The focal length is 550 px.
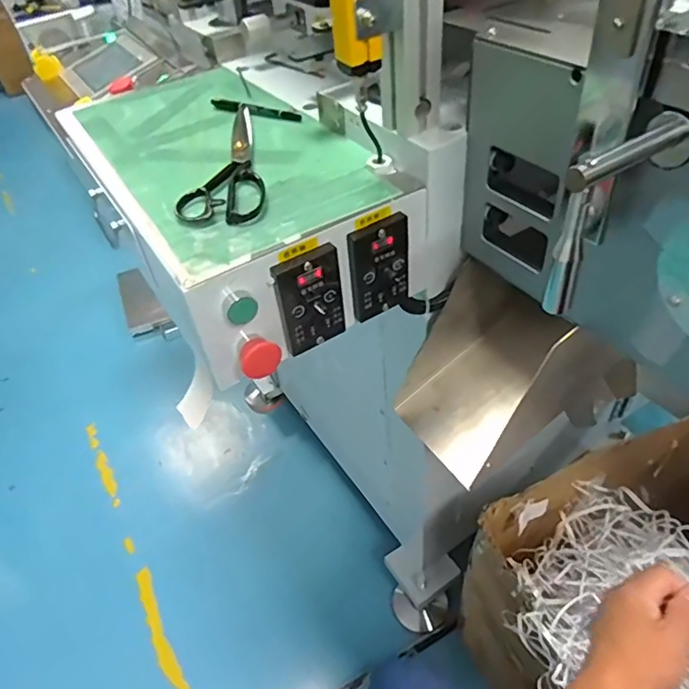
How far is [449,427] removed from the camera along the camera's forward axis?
2.135 feet

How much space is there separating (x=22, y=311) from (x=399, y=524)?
5.725 feet

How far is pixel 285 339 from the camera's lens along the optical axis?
523 mm

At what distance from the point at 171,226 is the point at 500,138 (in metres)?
0.308

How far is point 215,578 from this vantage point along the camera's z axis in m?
1.327

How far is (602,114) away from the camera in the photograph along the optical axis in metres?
0.365

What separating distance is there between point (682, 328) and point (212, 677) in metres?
1.169

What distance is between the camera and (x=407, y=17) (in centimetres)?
45.7

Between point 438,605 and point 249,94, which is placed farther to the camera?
point 438,605

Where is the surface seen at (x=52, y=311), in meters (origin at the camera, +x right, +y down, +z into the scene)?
(-1.091, -0.125, 2.055)

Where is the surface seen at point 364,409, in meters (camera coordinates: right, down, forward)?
(0.035, 0.116, 0.974)

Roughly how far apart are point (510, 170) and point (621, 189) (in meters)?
0.132

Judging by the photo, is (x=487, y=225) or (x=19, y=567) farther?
(x=19, y=567)

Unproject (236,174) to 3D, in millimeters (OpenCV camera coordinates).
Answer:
(-107, -169, 546)

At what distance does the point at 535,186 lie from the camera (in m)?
0.503

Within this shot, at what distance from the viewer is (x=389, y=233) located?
0.527m

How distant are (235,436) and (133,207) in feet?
3.562

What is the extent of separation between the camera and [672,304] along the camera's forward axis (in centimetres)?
40.9

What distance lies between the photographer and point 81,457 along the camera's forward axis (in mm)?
1572

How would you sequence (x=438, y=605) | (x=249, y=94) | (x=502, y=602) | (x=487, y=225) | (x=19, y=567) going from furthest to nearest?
(x=19, y=567) > (x=438, y=605) > (x=502, y=602) > (x=249, y=94) > (x=487, y=225)

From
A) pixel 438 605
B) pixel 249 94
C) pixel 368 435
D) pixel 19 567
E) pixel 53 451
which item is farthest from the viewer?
pixel 53 451

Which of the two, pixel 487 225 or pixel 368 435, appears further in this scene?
pixel 368 435

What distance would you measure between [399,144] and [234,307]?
9.49 inches
